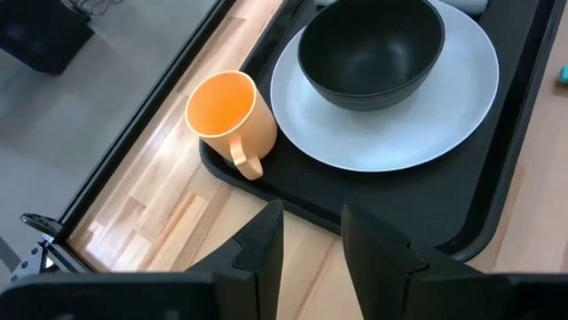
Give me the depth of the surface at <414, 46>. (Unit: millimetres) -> It's about 331mm away.
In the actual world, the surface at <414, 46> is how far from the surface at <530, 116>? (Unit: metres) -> About 0.14m, straight-line.
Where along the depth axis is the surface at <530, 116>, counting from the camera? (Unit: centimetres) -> 29cm or so.
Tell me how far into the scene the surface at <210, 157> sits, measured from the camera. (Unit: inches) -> Roughly 15in from the viewpoint.
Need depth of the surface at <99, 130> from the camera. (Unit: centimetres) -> Somewhere near 186cm.
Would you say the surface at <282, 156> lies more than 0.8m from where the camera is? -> No
